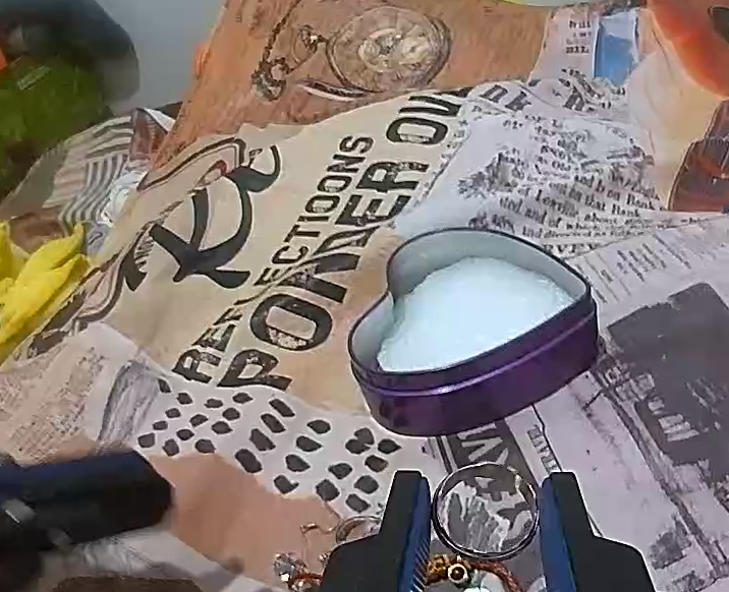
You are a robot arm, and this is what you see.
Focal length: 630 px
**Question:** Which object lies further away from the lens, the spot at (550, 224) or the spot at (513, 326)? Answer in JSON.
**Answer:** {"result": "spot at (550, 224)"}

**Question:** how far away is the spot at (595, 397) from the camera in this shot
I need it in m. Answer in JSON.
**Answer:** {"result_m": 0.232}

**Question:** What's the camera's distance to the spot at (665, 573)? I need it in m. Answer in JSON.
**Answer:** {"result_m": 0.162}

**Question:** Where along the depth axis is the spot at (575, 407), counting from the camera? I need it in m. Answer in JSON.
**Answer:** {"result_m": 0.232}

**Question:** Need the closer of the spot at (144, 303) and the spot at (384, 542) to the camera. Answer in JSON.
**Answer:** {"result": "spot at (384, 542)"}

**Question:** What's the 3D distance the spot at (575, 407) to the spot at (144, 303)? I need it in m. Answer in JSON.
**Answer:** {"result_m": 0.240}

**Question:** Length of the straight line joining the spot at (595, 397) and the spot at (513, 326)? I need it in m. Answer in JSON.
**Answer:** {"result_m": 0.045}

